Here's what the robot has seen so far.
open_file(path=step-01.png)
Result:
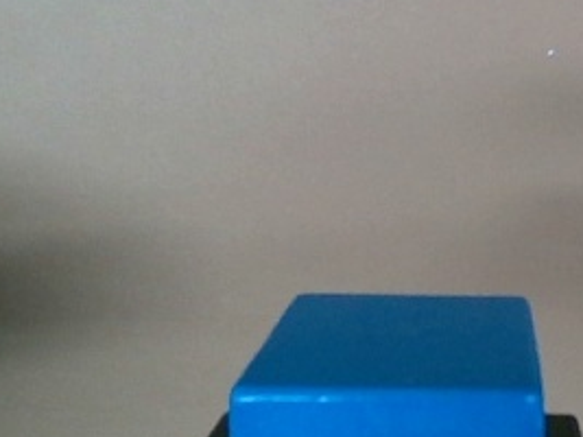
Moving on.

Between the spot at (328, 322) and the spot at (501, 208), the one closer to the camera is the spot at (328, 322).
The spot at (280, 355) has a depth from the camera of 15 cm.
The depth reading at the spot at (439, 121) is 43 cm.
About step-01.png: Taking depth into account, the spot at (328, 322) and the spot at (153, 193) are 32 cm apart.
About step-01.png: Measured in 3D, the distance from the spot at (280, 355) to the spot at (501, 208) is 31 cm.
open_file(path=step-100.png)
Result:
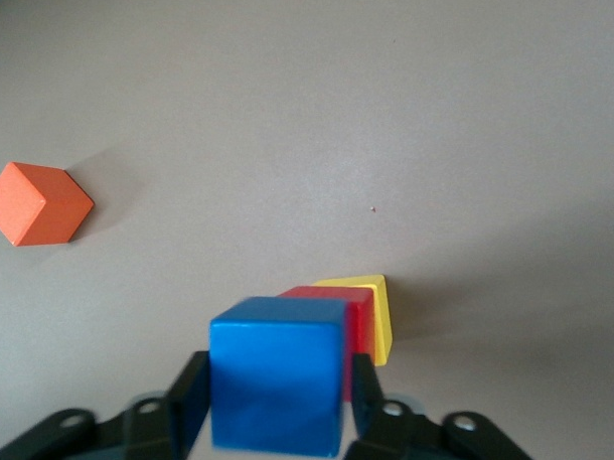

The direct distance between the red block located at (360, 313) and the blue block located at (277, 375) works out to 5 cm.
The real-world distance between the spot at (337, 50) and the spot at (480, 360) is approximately 24 cm.
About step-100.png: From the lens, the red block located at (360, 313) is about 17 cm away.
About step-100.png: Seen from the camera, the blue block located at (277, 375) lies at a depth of 14 cm.
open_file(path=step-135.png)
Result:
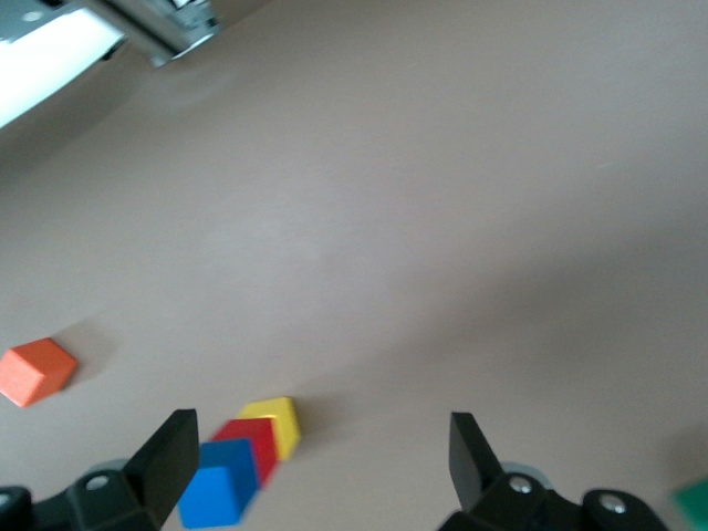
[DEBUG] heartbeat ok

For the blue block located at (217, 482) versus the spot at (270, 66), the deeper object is the spot at (270, 66).
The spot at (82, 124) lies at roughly 48 cm from the camera.
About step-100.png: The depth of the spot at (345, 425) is 29 cm.
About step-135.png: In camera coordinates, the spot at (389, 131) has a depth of 43 cm.
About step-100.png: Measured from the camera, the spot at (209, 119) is 31 cm away.
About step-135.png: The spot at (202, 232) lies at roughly 47 cm from the camera.
